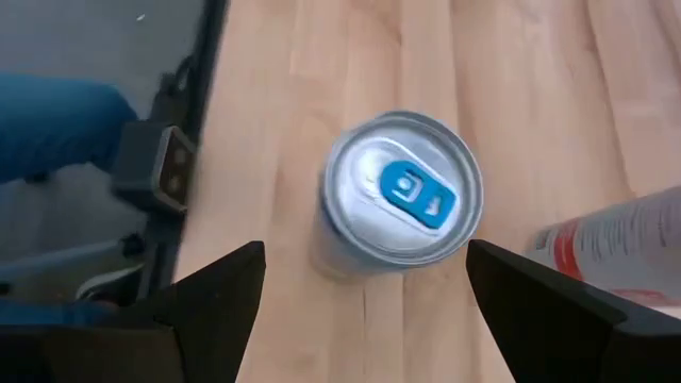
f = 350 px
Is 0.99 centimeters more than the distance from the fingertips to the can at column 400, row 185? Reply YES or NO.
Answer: NO
